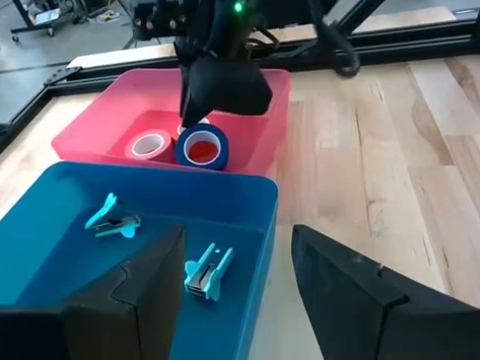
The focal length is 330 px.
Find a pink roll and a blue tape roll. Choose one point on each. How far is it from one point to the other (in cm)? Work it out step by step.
Pink roll: pixel (141, 148), depth: about 44.4 cm
Blue tape roll: pixel (204, 132), depth: about 37.0 cm
Difference in the image plane: about 8.7 cm
Depth difference = 44.4 - 37.0 = 7.4 cm
Distance = sqrt(difference in the image plane^2 + depth difference^2) = sqrt(8.7^2 + 7.4^2) = 11.4 cm
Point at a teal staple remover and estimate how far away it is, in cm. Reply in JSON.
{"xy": [204, 270], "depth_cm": 28.7}
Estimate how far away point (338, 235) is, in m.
0.304
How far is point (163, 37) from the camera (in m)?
0.274
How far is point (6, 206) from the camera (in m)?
0.441
